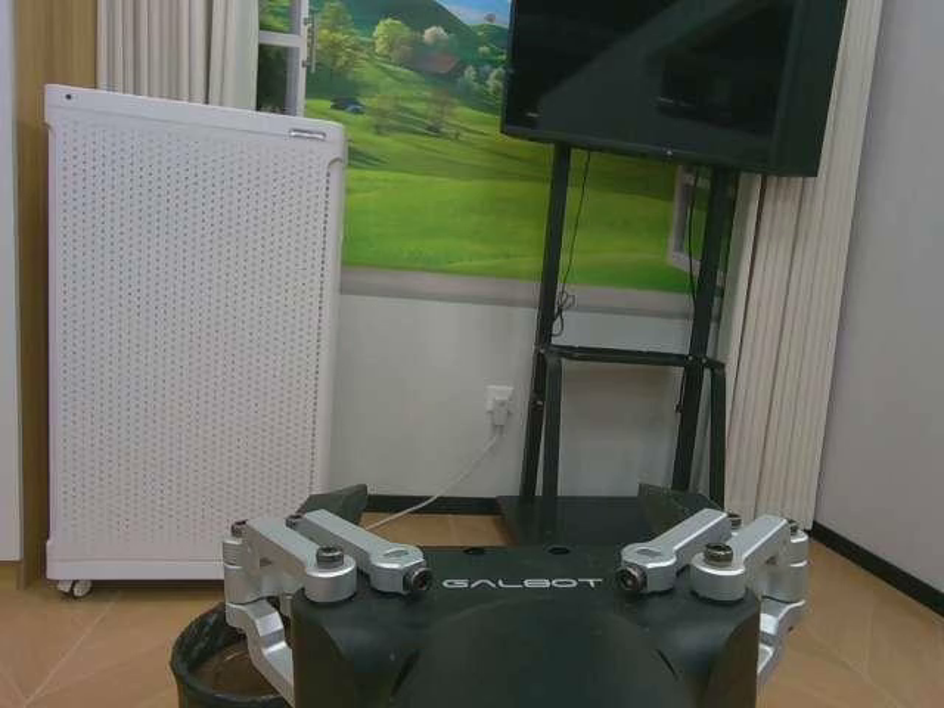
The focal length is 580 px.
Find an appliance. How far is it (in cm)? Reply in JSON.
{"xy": [185, 325], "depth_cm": 118.6}
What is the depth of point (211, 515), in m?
1.250
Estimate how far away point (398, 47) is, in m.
1.645
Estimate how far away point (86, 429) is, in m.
1.187
